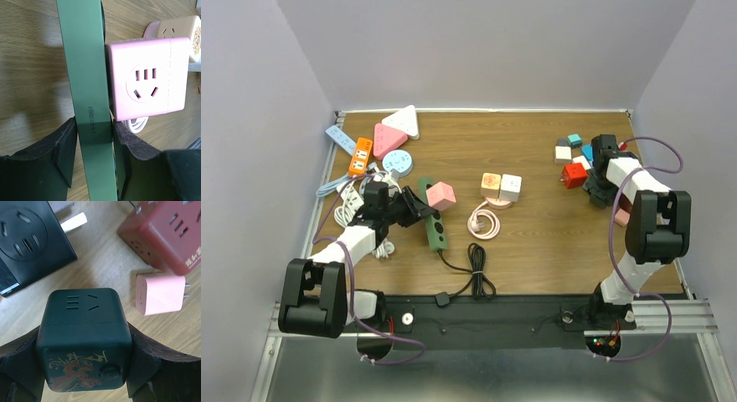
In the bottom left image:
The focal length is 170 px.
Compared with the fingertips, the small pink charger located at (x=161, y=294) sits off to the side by 77 mm to the right.
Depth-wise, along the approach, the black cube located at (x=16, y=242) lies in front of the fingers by 11 mm.
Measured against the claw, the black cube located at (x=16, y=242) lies left.
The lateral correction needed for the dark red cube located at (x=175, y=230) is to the right.
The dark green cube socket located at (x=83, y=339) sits 58 mm from the gripper's fingertips.
